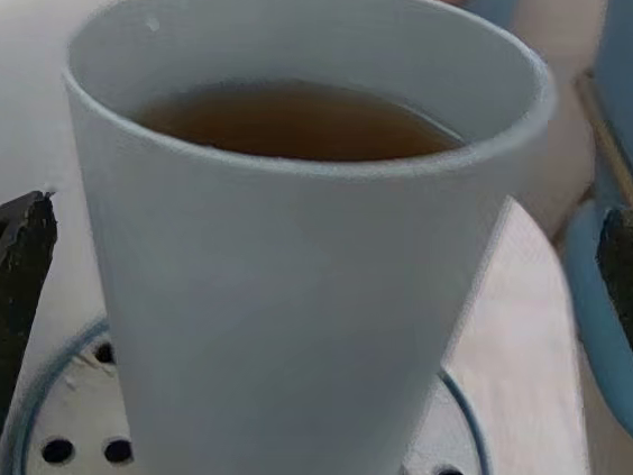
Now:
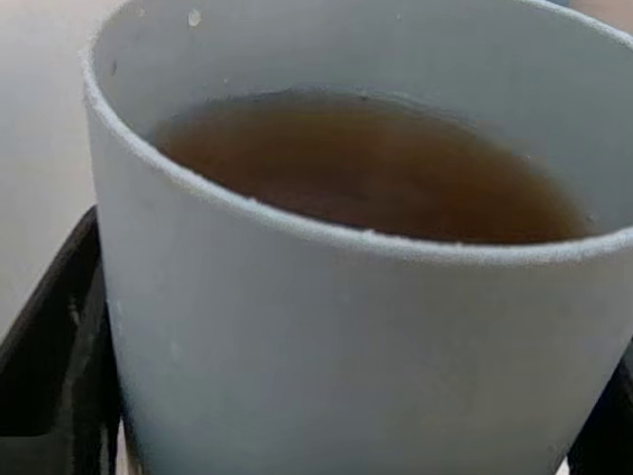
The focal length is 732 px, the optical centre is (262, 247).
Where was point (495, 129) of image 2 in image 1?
[411, 94]
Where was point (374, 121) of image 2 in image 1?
[319, 92]
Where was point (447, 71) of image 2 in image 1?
[371, 50]
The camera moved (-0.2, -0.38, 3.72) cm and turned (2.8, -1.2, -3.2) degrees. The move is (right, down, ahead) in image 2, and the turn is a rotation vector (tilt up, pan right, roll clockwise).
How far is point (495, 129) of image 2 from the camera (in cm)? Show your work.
In image 1: (411, 94)
Lens distortion: small
With the camera's turn undone = (411, 94) rotated by (-2.8, 1.2, 3.2) degrees = (433, 139)
Shift in x = 433 - 495 = -62 px
Pixels from centre = 433 - 262 = 171 px
Depth = (focal length · move right - pixels from centre · move ahead) / shift = (732 · (-0.2) - 171 · 3.72) / (-62) = (-146.4 - 636.12) / (-62) = -782.52 / (-62) = 12.6 cm
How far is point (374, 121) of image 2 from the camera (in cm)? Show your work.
In image 1: (319, 92)
Lens distortion: small
With the camera's turn undone = (319, 92) rotated by (-2.8, 1.2, 3.2) degrees = (341, 133)
Shift in x = 341 - 374 = -33 px
Pixels from centre = 341 - 262 = 79 px
Depth = (focal length · move right - pixels from centre · move ahead) / shift = (732 · (-0.2) - 79 · 3.72) / (-33) = (-146.4 - 293.88) / (-33) = -440.28 / (-33) = 13.3 cm
